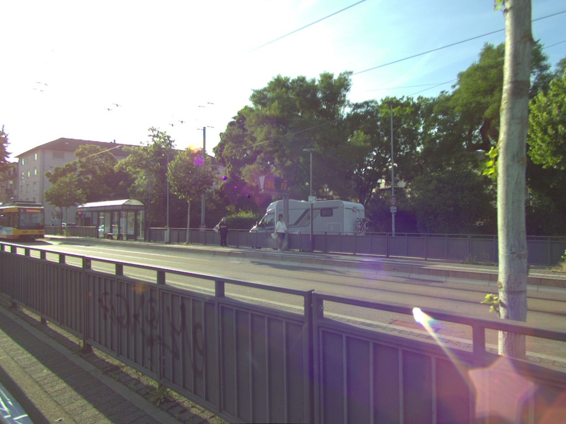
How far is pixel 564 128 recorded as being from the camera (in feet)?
31.0

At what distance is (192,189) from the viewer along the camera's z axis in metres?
20.4

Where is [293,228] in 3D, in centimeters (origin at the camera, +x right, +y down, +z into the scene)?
(52, 87, 1873)

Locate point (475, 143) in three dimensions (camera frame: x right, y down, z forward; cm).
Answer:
(1020, -355, 1905)

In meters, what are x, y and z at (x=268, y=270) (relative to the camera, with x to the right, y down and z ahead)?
(-0.49, 1.95, 12.01)

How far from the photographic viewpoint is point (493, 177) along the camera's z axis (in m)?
26.2

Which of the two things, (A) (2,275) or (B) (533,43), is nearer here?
(B) (533,43)

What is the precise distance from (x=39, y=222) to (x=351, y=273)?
32321mm

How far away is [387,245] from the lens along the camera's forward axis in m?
13.8

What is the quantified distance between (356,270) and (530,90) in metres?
10.3

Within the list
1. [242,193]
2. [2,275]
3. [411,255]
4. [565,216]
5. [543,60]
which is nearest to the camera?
[543,60]

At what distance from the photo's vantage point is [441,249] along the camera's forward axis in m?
12.6

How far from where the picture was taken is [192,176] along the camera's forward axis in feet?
67.7

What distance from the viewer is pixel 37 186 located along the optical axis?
6613cm

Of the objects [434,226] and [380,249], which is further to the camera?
[434,226]

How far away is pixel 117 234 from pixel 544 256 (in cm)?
2754

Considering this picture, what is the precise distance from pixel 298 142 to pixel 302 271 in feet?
42.5

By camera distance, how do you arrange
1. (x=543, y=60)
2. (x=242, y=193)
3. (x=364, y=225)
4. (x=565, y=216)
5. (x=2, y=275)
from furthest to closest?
(x=242, y=193), (x=565, y=216), (x=364, y=225), (x=2, y=275), (x=543, y=60)

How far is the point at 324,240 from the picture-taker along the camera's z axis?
51.4 feet

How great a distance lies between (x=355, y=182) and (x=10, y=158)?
43010mm

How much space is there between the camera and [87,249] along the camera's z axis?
21966 mm

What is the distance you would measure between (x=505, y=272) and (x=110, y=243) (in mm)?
22759

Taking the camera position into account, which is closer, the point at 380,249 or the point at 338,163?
the point at 380,249
